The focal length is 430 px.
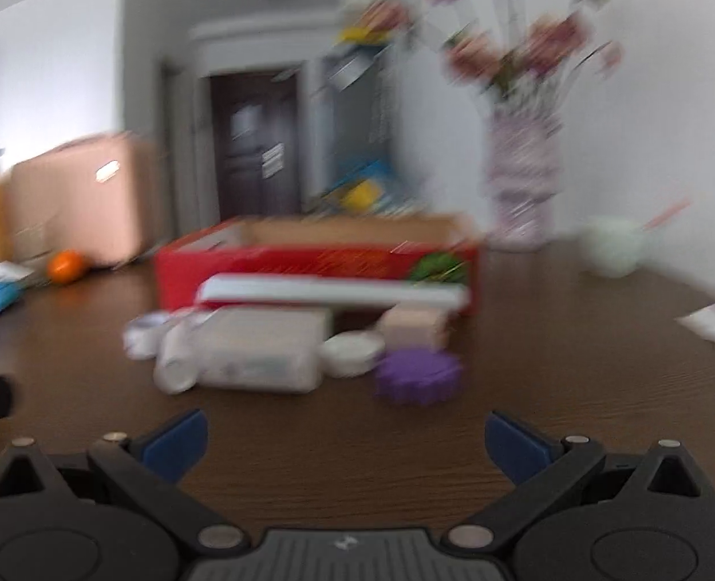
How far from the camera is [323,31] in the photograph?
4320 millimetres

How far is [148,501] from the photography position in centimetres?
5.9

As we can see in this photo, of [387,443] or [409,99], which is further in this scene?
[409,99]

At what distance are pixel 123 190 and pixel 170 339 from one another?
0.486 m

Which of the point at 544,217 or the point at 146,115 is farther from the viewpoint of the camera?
the point at 146,115

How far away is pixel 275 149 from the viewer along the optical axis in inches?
187.31

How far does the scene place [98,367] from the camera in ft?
1.015

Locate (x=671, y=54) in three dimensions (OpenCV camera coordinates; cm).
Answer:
(50.4, -38.7, 46.3)

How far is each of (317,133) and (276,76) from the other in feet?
2.839

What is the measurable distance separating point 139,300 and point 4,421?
0.918 ft

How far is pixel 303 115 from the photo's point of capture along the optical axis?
4.674 m

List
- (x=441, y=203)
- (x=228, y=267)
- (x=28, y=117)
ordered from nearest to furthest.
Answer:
1. (x=228, y=267)
2. (x=441, y=203)
3. (x=28, y=117)

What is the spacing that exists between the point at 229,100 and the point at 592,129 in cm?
468.6

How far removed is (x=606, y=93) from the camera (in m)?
0.673

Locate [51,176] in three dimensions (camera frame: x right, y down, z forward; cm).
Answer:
(-55.6, -21.7, 61.1)

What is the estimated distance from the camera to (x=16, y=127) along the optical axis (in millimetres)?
2295

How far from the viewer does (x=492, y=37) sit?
3.867 feet
